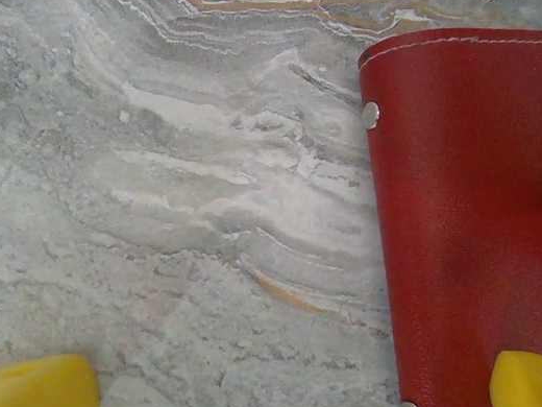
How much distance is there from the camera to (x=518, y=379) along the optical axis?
0.080m

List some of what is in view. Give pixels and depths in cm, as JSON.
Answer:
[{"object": "card holder", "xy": [475, 232], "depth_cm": 9.2}]

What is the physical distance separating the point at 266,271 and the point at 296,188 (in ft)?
0.075

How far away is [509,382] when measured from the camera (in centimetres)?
8.3

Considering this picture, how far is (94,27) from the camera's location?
10.5 centimetres

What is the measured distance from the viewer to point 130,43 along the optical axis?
106 millimetres

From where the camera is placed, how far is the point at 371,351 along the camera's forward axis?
102 millimetres

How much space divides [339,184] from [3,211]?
0.081 m

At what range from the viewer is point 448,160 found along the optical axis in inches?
3.64

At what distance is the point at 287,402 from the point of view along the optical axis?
3.84 inches

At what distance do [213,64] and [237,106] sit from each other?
0.042 ft

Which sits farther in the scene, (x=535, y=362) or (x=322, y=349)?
(x=322, y=349)

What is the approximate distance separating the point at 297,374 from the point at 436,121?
6.8 cm

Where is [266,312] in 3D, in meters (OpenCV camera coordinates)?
(-0.001, 0.027, 0.100)

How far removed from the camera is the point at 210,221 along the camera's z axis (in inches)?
4.00

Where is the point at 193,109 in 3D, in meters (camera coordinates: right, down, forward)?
(-0.020, -0.024, 0.105)

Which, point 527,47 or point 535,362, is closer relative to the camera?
point 535,362
